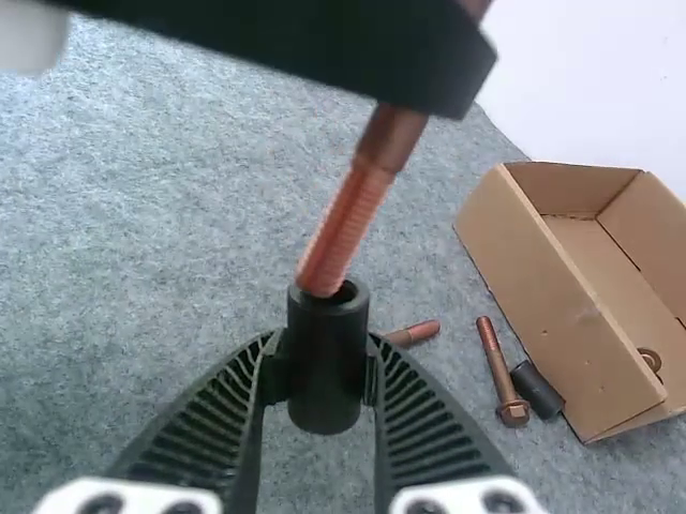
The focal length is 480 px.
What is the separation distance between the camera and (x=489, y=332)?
326mm

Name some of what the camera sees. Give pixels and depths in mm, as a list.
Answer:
- black sleeve [327, 359]: 112 mm

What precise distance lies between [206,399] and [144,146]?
0.283 m

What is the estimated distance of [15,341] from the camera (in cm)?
22.9

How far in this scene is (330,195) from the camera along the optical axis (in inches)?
14.56

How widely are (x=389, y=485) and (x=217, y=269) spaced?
0.232 m

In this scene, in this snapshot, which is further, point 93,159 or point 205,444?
point 93,159

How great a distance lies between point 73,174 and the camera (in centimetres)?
29.9

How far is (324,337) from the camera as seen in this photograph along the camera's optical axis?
10.9cm

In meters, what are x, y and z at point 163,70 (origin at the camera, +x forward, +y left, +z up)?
(0.394, 0.154, 0.152)

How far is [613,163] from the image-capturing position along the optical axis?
460 mm

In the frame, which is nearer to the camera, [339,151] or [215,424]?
[215,424]

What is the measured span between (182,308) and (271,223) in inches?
3.51

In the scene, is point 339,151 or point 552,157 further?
point 552,157

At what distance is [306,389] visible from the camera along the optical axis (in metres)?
0.117

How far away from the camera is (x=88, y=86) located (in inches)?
13.91

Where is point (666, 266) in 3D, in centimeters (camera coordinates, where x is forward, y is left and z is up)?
(42.5, -27.4, -0.8)

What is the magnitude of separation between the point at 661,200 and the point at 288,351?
0.424 m
